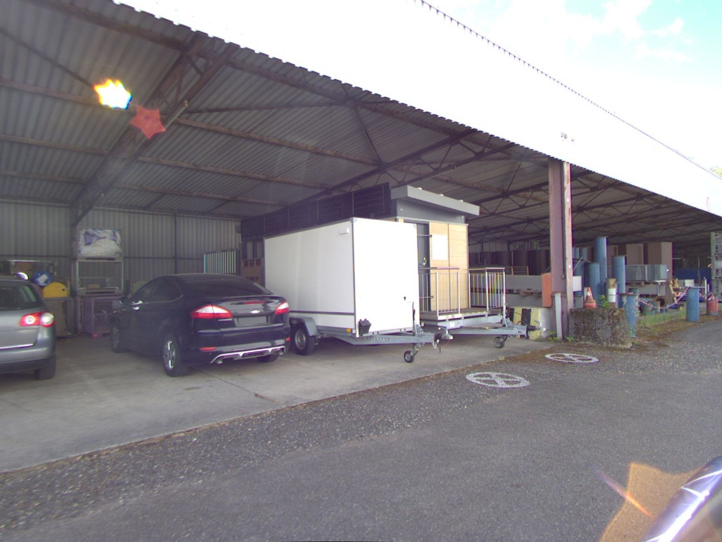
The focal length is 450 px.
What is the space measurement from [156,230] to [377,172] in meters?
9.49

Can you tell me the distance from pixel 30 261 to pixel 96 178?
152 inches

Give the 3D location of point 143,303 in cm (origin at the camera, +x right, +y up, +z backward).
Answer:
(-373, -53, -748)

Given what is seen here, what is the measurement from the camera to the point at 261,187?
1627cm

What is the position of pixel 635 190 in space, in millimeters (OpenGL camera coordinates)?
(12977, 3667, -22086)

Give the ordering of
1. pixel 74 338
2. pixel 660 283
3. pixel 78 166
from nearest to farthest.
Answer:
pixel 74 338 < pixel 78 166 < pixel 660 283

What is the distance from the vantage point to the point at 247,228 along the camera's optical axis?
14.3 m

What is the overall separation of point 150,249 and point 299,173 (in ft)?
24.0

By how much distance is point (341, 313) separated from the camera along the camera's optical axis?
25.3ft

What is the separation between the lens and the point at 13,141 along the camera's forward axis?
33.6 ft

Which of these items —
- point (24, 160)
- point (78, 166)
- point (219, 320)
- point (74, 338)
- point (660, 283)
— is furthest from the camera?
point (660, 283)

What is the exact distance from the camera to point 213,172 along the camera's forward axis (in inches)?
560

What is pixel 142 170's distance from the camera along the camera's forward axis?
13.4 m

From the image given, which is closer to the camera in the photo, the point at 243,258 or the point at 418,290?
the point at 418,290

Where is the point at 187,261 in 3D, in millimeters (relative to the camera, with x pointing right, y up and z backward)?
(-7421, 389, -18619)

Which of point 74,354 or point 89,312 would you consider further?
point 89,312

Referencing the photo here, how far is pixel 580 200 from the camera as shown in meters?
24.0

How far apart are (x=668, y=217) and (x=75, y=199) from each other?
1409 inches

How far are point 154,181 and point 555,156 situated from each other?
12.0m

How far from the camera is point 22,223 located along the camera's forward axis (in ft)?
48.4

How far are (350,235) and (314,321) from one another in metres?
1.77

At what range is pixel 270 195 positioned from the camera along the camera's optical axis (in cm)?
1747
